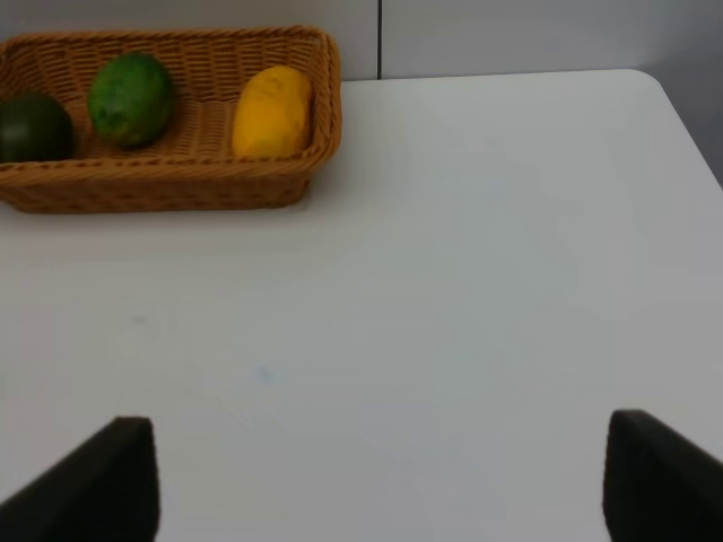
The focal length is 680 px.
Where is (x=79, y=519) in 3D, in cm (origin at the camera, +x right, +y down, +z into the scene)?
(-3.7, 3.2, 9.1)

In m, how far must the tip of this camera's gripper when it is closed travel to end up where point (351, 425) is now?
0.289

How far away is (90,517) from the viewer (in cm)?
9.5

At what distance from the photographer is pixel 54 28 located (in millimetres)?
612

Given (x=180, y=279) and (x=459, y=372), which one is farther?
(x=180, y=279)

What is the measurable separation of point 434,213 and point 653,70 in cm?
30.7

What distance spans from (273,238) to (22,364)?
18.8cm

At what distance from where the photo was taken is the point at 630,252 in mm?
495

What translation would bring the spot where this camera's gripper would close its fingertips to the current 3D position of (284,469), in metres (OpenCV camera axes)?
(-0.048, 0.078, 0.265)

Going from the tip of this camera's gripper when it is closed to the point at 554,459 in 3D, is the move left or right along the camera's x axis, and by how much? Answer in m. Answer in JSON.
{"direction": "right", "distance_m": 0.104}

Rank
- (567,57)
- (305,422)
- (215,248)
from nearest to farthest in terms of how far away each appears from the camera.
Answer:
(305,422)
(215,248)
(567,57)

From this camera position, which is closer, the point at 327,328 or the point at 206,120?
the point at 327,328

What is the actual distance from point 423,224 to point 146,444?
0.421 m

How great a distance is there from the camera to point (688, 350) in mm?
435

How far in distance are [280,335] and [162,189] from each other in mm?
149

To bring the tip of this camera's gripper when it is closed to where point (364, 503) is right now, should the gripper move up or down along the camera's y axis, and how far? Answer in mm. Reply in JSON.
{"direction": "down", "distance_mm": 92}

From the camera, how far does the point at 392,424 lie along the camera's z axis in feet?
1.321

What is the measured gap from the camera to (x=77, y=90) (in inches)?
24.29

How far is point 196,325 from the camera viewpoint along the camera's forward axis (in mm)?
457

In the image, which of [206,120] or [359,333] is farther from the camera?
[206,120]

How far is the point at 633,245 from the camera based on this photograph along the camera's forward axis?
19.69 inches

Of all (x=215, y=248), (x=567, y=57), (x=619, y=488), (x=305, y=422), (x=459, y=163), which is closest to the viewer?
(x=619, y=488)

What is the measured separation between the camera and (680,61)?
66.2 cm

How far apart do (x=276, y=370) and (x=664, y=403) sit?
0.773ft

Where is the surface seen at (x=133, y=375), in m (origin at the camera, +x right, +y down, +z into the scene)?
(-0.143, 0.063, 0.431)

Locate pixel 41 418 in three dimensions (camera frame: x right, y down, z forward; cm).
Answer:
(-19.1, 8.5, 41.1)

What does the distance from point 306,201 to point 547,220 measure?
0.187 metres
